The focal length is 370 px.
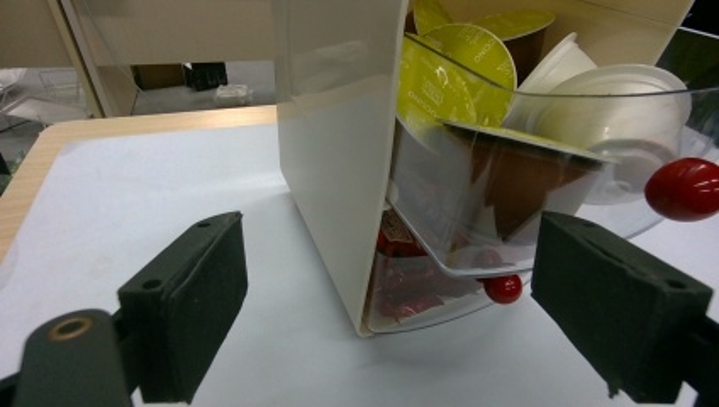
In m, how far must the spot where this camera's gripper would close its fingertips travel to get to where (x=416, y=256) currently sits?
0.055

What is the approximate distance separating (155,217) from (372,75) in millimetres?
224

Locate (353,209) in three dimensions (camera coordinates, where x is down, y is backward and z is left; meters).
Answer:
(0.003, -0.159, 0.002)

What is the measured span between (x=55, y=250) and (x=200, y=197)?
0.098 m

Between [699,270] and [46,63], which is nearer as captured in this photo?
[699,270]

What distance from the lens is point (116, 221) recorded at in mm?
263

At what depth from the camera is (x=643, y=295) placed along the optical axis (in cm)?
6.5

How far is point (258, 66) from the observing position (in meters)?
2.235

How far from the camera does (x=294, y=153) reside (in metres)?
0.238

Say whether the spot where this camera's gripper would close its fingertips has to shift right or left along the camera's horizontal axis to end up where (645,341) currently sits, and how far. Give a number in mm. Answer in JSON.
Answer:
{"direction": "right", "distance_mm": 40}

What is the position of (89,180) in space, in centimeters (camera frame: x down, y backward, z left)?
(-1.8, -29.8, 22.0)

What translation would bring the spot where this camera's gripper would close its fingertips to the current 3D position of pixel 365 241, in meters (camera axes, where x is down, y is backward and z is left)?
(0.010, -0.041, 0.008)

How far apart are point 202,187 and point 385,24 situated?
0.800 feet

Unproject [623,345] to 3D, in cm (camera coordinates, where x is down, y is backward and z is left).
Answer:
(2.7, -6.9, -5.0)

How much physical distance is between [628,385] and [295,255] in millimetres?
206

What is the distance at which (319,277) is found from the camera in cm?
23.9

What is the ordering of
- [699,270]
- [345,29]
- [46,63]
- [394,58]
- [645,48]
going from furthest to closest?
[46,63] > [699,270] > [645,48] > [345,29] > [394,58]

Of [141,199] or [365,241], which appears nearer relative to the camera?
[365,241]

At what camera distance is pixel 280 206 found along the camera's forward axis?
0.958 feet

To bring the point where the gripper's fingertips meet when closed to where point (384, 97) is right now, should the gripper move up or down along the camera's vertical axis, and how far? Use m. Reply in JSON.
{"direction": "up", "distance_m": 0.039}

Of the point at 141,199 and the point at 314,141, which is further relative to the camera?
the point at 141,199

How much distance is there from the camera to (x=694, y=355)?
0.062m

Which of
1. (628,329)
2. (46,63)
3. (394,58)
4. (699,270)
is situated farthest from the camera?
(46,63)

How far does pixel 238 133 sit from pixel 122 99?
5.080ft

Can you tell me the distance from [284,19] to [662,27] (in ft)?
0.558

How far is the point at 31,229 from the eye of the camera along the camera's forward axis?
0.822 feet

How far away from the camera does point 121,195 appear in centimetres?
28.6
